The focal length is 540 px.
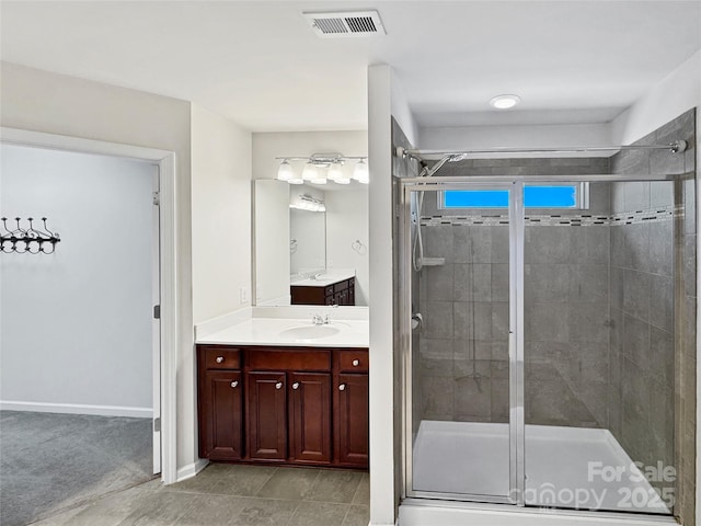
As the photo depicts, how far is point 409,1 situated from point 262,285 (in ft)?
9.08

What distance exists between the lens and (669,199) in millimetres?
2760

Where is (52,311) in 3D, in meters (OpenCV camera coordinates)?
(-2.59, 0.42, 4.67)

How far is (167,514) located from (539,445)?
2067 mm

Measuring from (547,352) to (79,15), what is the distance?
2.67 m

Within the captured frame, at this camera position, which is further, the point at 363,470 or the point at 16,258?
the point at 16,258

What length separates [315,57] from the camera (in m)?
2.57

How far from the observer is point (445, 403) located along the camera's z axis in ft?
9.76

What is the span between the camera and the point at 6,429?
14.0 ft

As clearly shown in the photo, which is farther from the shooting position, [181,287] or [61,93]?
[181,287]

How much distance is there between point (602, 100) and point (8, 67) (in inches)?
131

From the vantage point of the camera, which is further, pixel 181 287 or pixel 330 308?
pixel 330 308

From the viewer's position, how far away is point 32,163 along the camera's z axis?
460cm

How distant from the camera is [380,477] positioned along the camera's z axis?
109 inches

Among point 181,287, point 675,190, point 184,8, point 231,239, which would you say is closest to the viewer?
point 184,8

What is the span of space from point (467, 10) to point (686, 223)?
5.17 feet

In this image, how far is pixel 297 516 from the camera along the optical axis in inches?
116

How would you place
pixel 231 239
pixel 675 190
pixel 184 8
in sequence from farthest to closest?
pixel 231 239
pixel 675 190
pixel 184 8

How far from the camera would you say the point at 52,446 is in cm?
390

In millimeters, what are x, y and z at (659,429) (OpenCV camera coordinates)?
(1621, 869, 2820)

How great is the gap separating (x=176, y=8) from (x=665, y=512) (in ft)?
10.8

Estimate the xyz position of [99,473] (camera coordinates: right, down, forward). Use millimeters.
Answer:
(-1618, 1357, 3465)

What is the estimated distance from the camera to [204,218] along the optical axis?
141 inches
